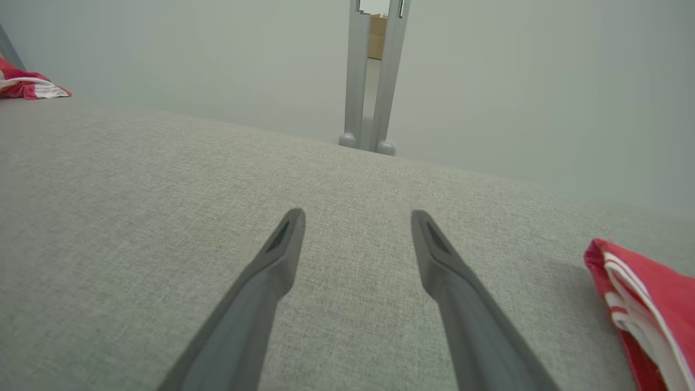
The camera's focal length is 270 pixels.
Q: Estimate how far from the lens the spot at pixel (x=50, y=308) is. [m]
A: The camera sees the spot at pixel (x=50, y=308) at a depth of 0.127 m.
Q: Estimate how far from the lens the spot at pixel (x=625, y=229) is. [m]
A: The camera sees the spot at pixel (x=625, y=229) at a depth of 0.221 m.
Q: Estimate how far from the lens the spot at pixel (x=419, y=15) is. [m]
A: The camera sees the spot at pixel (x=419, y=15) at a depth of 0.431 m.
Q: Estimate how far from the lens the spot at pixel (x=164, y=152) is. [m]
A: The camera sees the spot at pixel (x=164, y=152) at a depth of 0.247 m.
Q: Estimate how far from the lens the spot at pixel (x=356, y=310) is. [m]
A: The camera sees the spot at pixel (x=356, y=310) at a depth of 0.140 m.
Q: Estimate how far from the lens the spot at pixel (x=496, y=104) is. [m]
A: The camera sees the spot at pixel (x=496, y=104) at a depth of 0.479 m.
